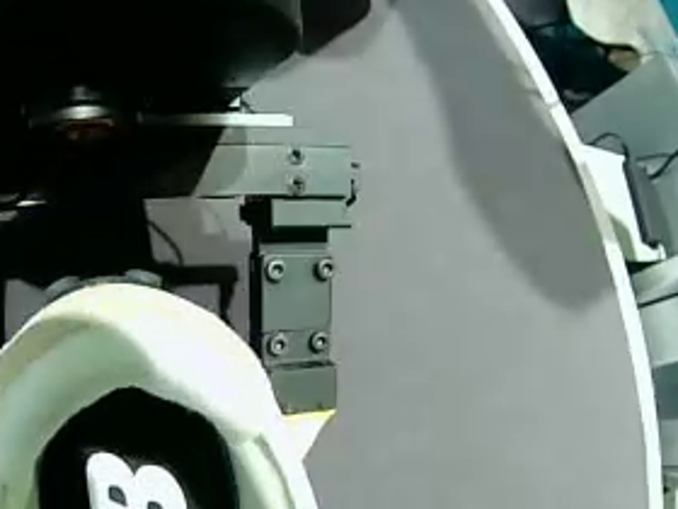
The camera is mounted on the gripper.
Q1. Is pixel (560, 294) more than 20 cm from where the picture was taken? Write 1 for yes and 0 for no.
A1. 1

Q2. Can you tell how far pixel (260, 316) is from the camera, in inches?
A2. 5 in

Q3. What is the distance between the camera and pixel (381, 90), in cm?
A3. 29 cm

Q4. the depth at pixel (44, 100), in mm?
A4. 67 mm

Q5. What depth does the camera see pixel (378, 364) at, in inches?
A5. 9 in

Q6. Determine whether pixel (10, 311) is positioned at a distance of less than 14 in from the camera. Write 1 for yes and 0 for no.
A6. 1

